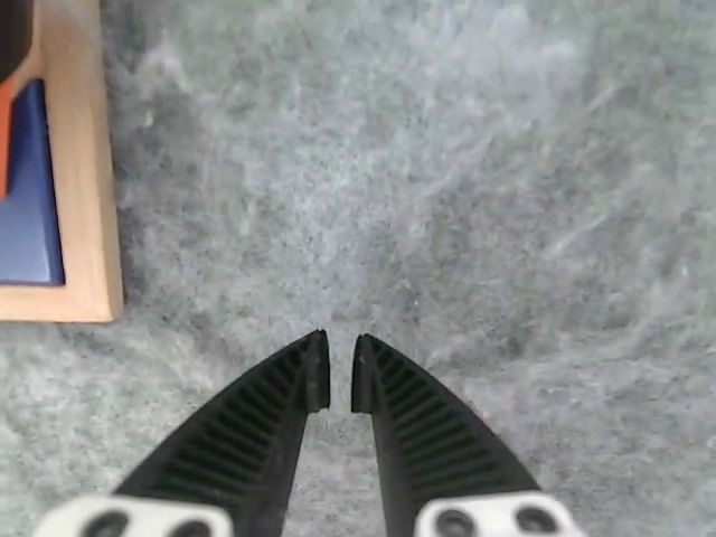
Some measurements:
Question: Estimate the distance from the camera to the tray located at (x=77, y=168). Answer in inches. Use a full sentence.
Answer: The camera sees the tray located at (x=77, y=168) at a depth of 5.0in.

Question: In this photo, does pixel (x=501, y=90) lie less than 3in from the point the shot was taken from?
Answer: No

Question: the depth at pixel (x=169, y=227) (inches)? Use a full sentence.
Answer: The estimated depth of pixel (x=169, y=227) from the camera is 5.4in.

